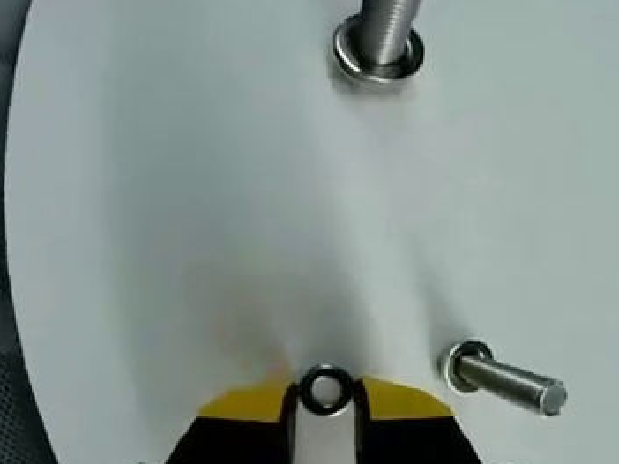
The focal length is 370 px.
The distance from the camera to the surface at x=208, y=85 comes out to 0.15m.
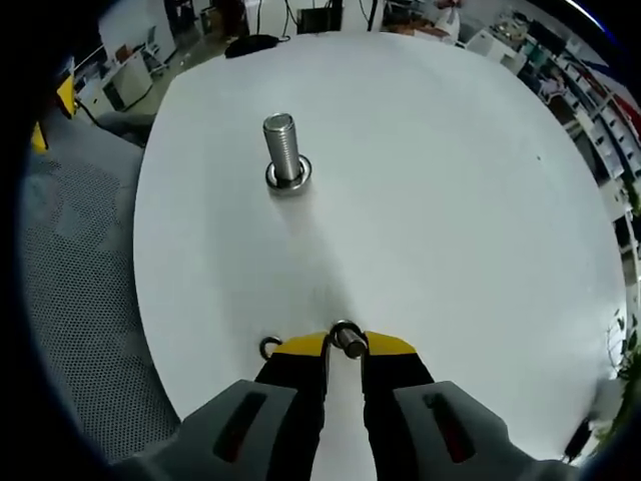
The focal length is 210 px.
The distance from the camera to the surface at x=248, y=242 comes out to 0.15m.
